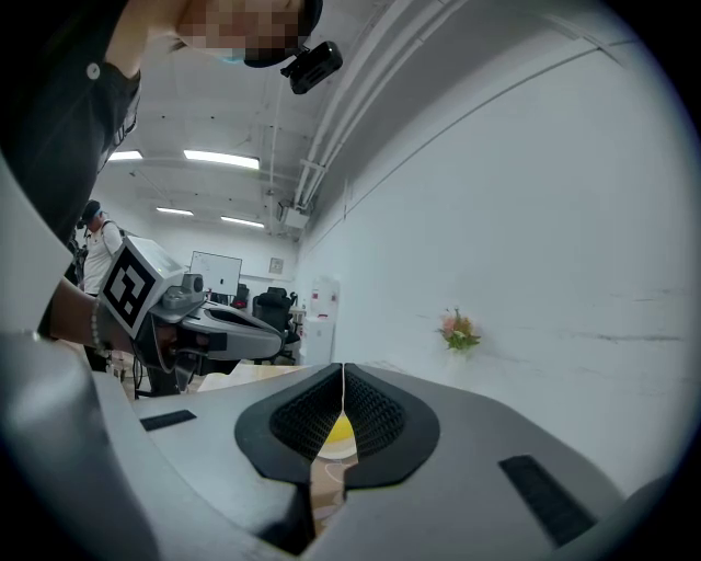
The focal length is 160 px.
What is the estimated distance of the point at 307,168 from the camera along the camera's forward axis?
1.995 meters

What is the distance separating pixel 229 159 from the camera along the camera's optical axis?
1.688 m

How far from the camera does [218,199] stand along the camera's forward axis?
12.030ft

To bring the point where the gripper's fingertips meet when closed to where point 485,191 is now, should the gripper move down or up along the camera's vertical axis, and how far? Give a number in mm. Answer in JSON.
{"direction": "up", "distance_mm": 434}

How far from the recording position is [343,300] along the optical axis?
1740mm

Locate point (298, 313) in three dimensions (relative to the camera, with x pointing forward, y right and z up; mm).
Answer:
(3421, -1091, -736)

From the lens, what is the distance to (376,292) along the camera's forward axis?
3.961ft

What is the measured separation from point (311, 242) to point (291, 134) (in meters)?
2.221

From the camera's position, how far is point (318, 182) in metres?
2.302

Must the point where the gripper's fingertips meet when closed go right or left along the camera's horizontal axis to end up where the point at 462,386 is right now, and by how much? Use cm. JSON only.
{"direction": "right", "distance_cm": 45.9}

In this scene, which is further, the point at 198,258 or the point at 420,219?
the point at 198,258

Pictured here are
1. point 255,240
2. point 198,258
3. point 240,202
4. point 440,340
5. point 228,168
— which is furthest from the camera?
point 255,240

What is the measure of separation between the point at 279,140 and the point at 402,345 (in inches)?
131.02

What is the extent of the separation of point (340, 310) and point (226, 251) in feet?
15.229

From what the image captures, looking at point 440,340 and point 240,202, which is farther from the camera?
point 240,202

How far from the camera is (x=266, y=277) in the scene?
4905 millimetres

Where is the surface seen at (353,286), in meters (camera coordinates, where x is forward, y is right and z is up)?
(1.576, 0.039, -0.065)

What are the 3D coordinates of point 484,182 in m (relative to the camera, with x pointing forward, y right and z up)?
(0.538, 0.594, 0.427)

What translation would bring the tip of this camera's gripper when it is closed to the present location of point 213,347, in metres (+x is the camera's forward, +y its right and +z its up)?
(0.015, -0.120, -0.011)

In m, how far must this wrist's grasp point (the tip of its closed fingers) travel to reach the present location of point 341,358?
1.643

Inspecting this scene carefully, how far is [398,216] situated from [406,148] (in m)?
0.590

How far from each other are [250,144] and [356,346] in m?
3.574

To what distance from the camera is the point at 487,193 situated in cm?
52.9

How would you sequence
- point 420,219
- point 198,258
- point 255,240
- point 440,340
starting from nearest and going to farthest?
point 440,340 → point 420,219 → point 198,258 → point 255,240

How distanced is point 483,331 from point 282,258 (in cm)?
540.2

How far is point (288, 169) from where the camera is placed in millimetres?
2851

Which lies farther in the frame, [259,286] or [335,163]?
[259,286]
